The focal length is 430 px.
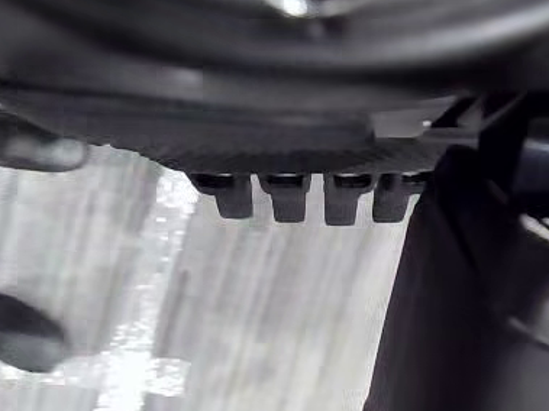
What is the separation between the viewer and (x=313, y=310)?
27.38 inches

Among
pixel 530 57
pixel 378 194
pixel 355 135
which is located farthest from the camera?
pixel 378 194

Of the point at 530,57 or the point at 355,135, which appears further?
the point at 355,135

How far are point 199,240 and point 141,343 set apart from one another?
180 mm

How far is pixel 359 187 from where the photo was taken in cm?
13.9

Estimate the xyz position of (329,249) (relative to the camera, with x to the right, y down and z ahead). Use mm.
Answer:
(88, 71, 679)

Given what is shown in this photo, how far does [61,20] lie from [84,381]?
71.0 centimetres

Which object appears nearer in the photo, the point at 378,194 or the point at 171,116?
the point at 171,116

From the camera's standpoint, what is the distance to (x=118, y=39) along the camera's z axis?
0.162 feet

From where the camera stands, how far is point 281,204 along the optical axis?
145mm

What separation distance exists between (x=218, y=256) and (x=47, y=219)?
229 mm

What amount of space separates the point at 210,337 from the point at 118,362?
138 mm

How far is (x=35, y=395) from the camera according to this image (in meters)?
0.64

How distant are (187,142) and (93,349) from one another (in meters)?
0.66

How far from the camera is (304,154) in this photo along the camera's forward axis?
3.21 inches

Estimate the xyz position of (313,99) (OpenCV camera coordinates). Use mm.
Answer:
(5, -12, 51)

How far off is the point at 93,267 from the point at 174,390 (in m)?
0.23

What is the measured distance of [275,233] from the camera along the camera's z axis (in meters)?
0.66

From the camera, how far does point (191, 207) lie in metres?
0.63

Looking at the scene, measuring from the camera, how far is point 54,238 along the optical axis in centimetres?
61.4

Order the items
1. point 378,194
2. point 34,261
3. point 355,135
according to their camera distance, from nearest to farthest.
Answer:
point 355,135, point 378,194, point 34,261

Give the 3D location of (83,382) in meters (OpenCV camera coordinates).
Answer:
(-0.282, 0.264, 0.646)

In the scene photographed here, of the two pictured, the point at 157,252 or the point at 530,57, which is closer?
the point at 530,57
